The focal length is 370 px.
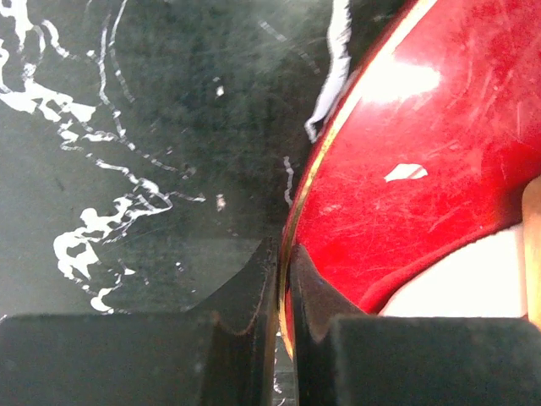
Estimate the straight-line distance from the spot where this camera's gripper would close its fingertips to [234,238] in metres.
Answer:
0.02

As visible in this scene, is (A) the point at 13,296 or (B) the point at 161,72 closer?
(B) the point at 161,72

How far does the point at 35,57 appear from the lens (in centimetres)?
10.8

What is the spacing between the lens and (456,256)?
162mm

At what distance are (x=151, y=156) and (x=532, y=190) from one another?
14.6cm

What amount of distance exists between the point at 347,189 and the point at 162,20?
0.269 feet

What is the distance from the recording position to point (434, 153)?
0.13 m

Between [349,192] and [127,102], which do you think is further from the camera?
[349,192]

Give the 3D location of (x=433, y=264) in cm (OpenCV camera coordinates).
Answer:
(7.6, 2.8, 16.5)

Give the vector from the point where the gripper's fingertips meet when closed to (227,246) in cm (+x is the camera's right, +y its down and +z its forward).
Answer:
(-2.3, 0.0, 0.9)

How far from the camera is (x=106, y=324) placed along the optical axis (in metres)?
0.03

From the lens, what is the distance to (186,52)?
4.29 inches

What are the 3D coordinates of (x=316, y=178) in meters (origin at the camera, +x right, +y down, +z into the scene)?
(0.017, -0.009, 0.132)

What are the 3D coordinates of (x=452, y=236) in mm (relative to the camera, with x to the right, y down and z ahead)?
(80, 15, 156)

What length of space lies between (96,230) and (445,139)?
138 millimetres

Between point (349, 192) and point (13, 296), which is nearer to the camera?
point (349, 192)

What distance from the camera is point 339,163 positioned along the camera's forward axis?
0.427 ft

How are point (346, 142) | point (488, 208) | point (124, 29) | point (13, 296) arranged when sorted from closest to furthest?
point (124, 29)
point (346, 142)
point (488, 208)
point (13, 296)

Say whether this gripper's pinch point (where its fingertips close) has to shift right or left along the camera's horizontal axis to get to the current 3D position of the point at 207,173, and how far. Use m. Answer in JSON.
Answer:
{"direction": "left", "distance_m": 0.028}

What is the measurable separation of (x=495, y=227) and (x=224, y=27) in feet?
0.45

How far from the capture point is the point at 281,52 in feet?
0.36

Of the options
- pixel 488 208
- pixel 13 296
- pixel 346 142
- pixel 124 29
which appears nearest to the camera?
pixel 124 29

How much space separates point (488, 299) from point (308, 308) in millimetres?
138

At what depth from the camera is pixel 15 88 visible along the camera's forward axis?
0.11 meters

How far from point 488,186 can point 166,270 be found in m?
0.14

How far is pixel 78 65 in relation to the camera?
0.11 m

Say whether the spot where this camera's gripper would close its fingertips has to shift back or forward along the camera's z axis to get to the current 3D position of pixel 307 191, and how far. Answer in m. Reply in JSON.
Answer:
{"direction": "back", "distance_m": 0.024}
